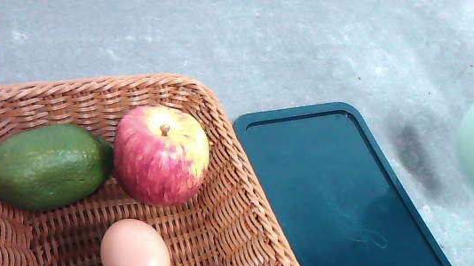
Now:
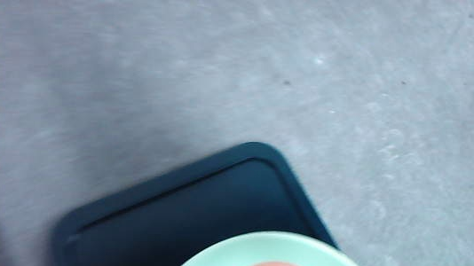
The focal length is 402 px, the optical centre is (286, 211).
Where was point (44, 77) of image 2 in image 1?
[225, 47]
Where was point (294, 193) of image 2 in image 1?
[366, 134]
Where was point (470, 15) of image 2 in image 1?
[471, 65]
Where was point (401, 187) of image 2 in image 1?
[428, 148]
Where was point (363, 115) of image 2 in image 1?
[405, 105]
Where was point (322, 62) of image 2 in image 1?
[380, 72]
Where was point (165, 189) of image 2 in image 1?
[294, 115]
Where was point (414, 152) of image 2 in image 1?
[435, 131]
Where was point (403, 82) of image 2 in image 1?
[429, 93]
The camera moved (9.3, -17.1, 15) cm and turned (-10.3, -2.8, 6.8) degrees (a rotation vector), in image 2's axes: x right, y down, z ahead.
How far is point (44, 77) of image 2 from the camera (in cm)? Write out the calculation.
Match in image 1: (225, 47)
Lens distortion: small
With the camera's turn undone = (225, 47) rotated by (10.3, 2.8, -6.8) degrees = (215, -35)
Parallax in x = 215 − 44 = 171 px
Pixels from centre = 215 − 286 = -71 px
Depth = (focal length × move right − pixels from centre × move ahead) / parallax = (402 × 9.3 − (-71) × 15) / 171 = (3738.6 − (-1065)) / 171 = 4803.6 / 171 = 28.1 cm
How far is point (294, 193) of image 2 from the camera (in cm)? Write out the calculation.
Match in image 1: (366, 134)
Lens distortion: small
With the camera's turn undone = (366, 134) rotated by (10.3, 2.8, -6.8) degrees = (377, 43)
Parallax in y = 43 − 193 = -150 px
Pixels from centre = 43 − 211 = -168 px
Depth = (focal length × move down − pixels from centre × move ahead) / parallax = (402 × (-17.1) − (-168) × 15) / (-150) = (-6874.2 − (-2520)) / (-150) = -4354.2 / (-150) = 29.0 cm
